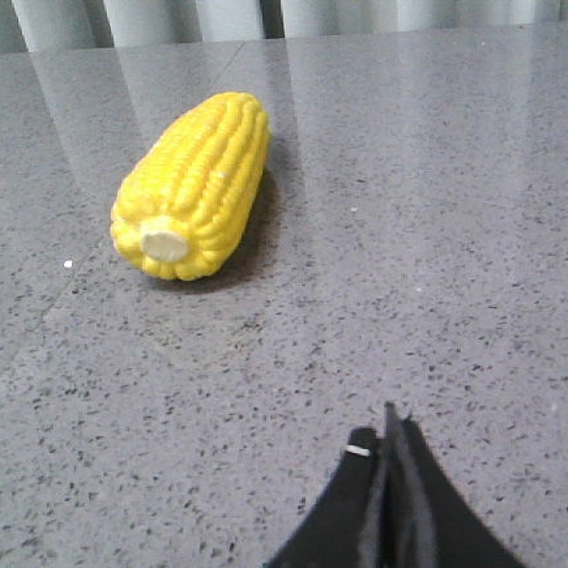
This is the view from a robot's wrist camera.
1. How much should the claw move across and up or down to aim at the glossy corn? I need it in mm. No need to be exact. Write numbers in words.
seventy-four millimetres left; twenty-five millimetres up
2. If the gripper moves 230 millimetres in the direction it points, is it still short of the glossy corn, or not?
no
